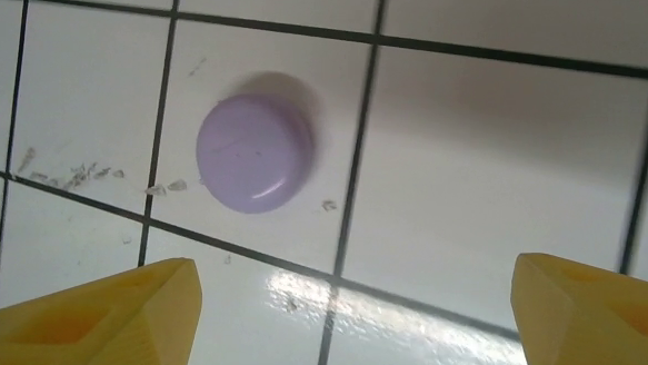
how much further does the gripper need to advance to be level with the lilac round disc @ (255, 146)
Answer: The lilac round disc @ (255, 146): 8.3 centimetres.
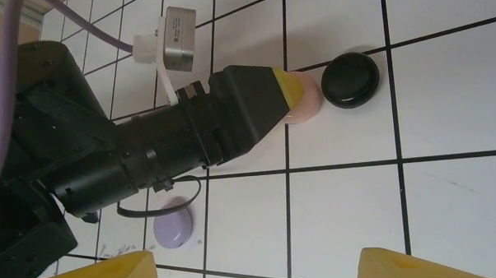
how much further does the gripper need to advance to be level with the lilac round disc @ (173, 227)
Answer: The lilac round disc @ (173, 227): 21.1 centimetres.
